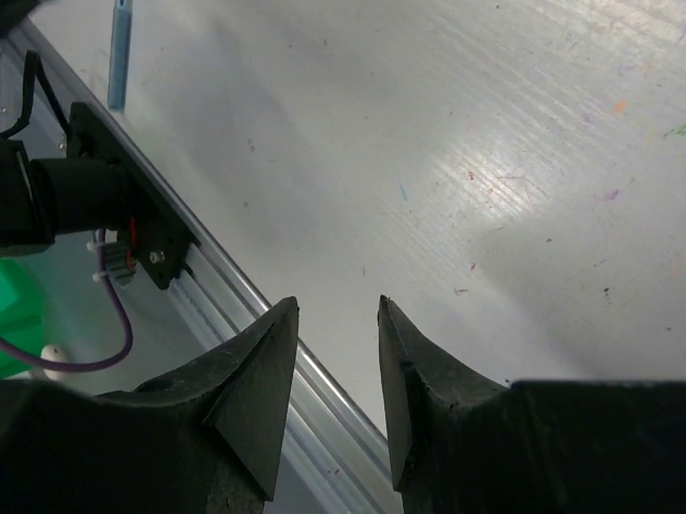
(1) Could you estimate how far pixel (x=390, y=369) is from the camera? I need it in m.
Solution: 0.110 meters
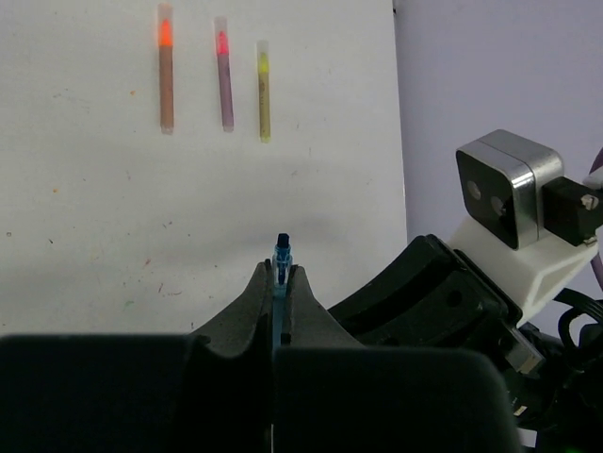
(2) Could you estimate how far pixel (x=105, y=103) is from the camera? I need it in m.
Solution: 0.308 meters
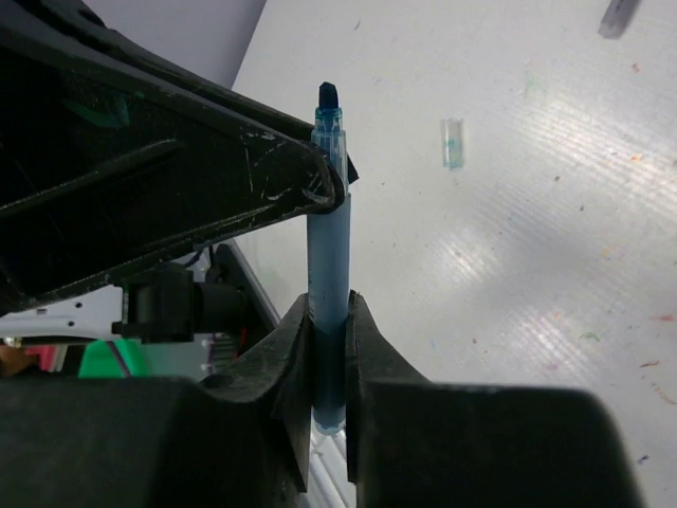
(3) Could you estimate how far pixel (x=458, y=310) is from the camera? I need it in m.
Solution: 0.317 meters
